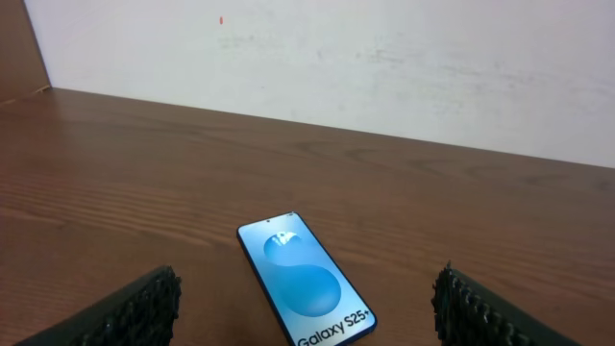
Query: From the fingertips, how far forward (along the gripper axis) is the phone at pixel (325, 316)?
Result: 107 millimeters
Query: Relative to my fingertips, how far to the side is the phone at pixel (325, 316)?
Result: 13 millimeters to the right
Query: Is moving up or moving down in the wrist cam view what aims the gripper at the phone at pixel (325, 316)?
Result: down
